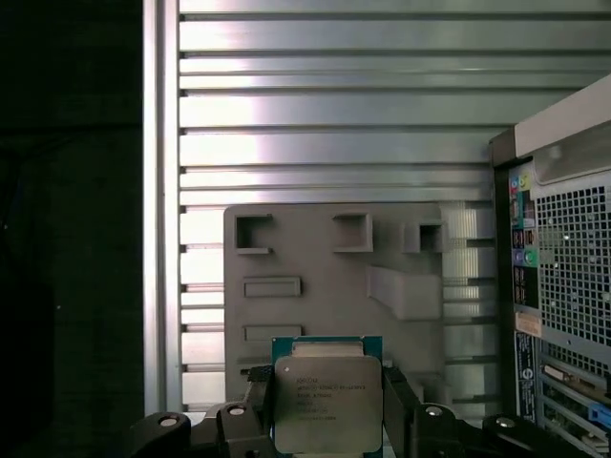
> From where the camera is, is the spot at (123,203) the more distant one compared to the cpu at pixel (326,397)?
yes
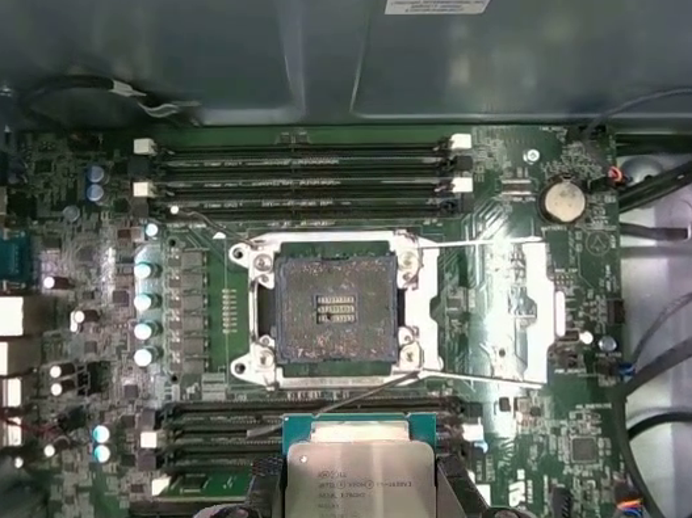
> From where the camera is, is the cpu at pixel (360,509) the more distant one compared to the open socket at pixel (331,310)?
no
